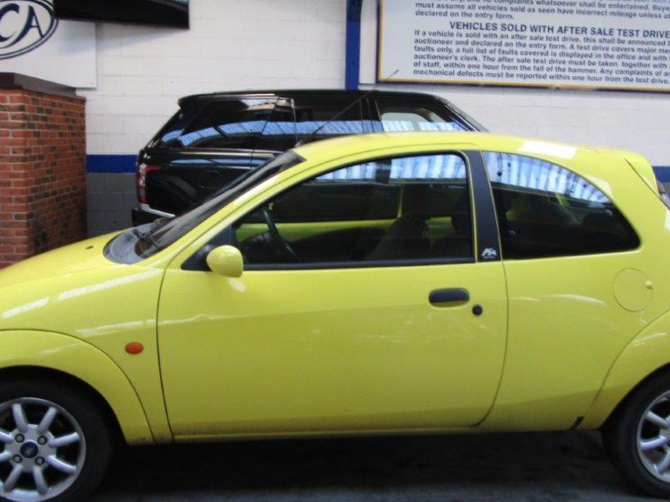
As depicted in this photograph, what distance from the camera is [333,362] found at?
116 inches

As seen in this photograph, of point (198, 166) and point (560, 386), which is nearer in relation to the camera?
point (560, 386)

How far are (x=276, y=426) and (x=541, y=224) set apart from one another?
150 cm

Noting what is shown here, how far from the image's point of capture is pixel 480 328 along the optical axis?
9.72 feet

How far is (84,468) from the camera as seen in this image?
2950mm

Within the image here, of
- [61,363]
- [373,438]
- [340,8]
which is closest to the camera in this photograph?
[61,363]

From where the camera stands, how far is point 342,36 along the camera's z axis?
8765 mm

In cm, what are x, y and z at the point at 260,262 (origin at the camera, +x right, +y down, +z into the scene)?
(-33, 5, 296)

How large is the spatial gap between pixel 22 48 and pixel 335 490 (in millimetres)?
7539

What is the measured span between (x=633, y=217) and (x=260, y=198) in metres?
1.71

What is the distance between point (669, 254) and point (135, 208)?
4.75m

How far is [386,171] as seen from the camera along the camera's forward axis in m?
3.11

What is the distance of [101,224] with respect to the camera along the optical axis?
896 cm

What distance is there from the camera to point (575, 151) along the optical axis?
10.6 feet

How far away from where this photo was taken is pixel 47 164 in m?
7.49

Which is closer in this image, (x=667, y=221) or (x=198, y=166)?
(x=667, y=221)

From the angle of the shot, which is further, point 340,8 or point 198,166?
point 340,8

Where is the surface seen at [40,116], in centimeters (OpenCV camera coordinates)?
(-318, -146, 722)

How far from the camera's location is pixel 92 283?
2909 millimetres

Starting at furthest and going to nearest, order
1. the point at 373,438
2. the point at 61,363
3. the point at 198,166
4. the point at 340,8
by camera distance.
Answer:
the point at 340,8, the point at 198,166, the point at 373,438, the point at 61,363

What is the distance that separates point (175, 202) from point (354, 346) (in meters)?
3.72

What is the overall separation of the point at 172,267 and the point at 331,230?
2.35ft

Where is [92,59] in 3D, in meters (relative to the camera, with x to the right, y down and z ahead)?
(-3.11, -2.46, 8.55)
